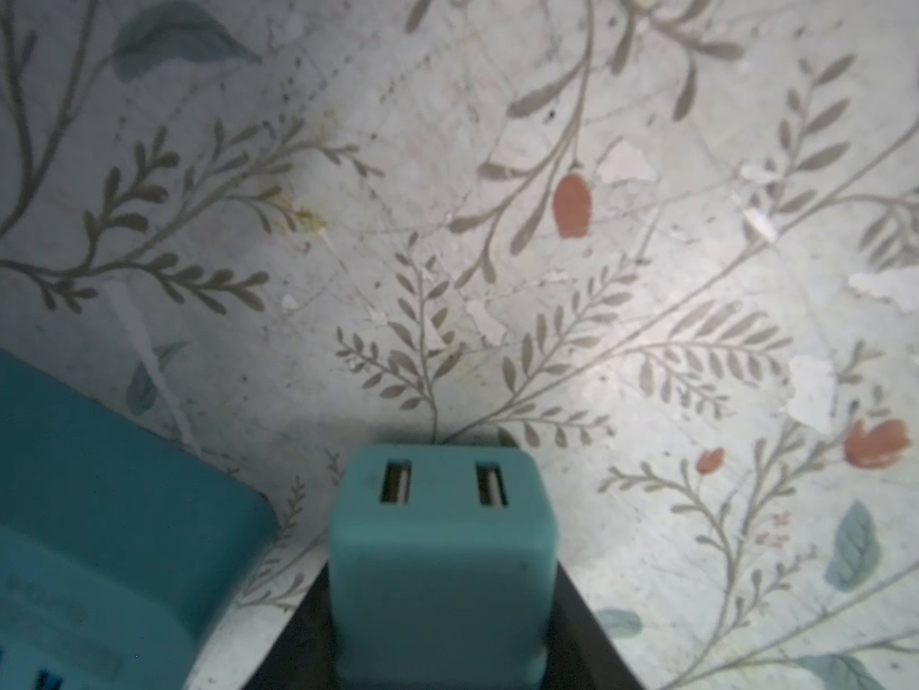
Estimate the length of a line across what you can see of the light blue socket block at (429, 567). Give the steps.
Real span ≈ 3.8 cm
Edges: (328, 567), (556, 567)
Span in pixels = 556 − 328 = 228 px
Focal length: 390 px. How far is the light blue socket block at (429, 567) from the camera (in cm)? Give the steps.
Depth = focal length × real span ÷ span in pixels = 390 × 3.8 ÷ 228 = 6.5 cm
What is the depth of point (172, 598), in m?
0.07
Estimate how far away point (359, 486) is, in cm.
7.1
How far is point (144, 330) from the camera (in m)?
0.09
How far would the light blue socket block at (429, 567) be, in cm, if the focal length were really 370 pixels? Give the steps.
Depth = focal length × real span ÷ span in pixels = 370 × 3.8 ÷ 228 = 6.2 cm
